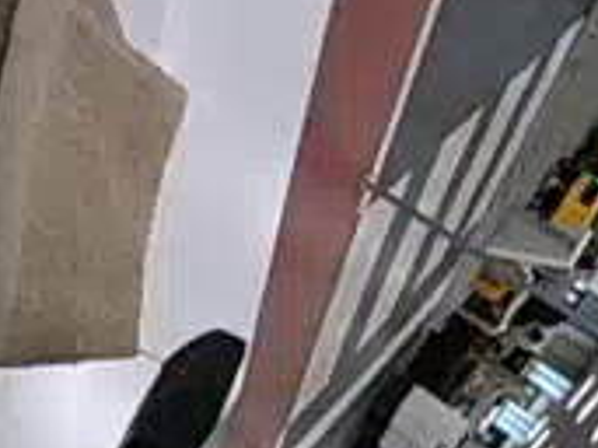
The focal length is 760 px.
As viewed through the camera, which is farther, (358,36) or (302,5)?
(358,36)

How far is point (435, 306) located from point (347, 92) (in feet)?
17.473

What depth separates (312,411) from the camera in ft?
19.639

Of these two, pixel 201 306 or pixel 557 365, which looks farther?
pixel 557 365

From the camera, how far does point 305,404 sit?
5.640 meters

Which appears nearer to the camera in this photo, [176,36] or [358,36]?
[176,36]

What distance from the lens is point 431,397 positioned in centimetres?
850.4

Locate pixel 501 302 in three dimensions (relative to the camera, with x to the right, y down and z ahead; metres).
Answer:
(2.357, 0.928, 8.956)

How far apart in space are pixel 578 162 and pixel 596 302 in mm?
2879

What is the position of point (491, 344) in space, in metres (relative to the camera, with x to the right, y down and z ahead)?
(2.404, 1.525, 9.600)

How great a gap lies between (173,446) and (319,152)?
2.825m

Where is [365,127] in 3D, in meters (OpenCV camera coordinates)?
(0.288, -0.423, 3.400)

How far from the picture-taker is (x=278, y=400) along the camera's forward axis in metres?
4.944

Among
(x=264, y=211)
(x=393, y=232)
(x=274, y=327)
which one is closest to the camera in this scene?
(x=264, y=211)

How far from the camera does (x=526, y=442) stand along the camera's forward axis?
10.592m

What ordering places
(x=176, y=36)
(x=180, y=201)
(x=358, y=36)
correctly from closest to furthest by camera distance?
(x=176, y=36)
(x=180, y=201)
(x=358, y=36)

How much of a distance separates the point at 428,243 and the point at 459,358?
377.9 centimetres

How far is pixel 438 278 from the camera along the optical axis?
7.346 metres

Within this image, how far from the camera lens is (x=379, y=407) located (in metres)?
8.909

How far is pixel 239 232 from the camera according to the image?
704 mm

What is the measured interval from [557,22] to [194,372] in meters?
5.827

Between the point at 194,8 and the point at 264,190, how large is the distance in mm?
253

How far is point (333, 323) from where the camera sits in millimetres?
4952
